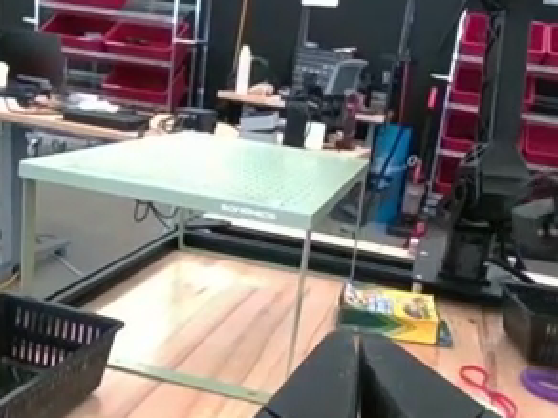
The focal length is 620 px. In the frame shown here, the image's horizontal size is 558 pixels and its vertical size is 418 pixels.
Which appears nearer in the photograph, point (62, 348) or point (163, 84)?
point (62, 348)

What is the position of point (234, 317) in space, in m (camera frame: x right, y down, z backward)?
(-0.044, 0.108, -0.609)

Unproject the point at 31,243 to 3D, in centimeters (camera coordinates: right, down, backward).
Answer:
(-19.8, 2.8, -50.3)

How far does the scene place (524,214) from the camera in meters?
0.542

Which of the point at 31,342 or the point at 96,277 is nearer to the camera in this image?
the point at 31,342

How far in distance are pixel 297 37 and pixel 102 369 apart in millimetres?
3874

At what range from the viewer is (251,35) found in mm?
4212

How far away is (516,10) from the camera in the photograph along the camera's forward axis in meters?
0.694

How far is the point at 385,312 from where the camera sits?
0.610 meters

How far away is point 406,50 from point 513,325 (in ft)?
11.484

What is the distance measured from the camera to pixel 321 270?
2.557ft

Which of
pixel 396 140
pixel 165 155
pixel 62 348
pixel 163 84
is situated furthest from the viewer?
pixel 163 84

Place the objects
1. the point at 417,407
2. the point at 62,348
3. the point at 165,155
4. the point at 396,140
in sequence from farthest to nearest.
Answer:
the point at 396,140
the point at 165,155
the point at 62,348
the point at 417,407

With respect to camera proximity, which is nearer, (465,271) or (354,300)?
(354,300)

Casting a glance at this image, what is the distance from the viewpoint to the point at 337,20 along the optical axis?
3.990m

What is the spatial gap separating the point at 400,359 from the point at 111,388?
0.412m

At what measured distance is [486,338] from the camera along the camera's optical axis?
630mm

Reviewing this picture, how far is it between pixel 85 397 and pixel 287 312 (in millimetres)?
253

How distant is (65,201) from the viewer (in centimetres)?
357.5

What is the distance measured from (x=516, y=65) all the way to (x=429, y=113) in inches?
132.65

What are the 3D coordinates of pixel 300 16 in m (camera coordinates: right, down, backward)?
(0.147, -1.236, -4.095)

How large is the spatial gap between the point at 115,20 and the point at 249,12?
977 mm

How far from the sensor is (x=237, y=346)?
552mm
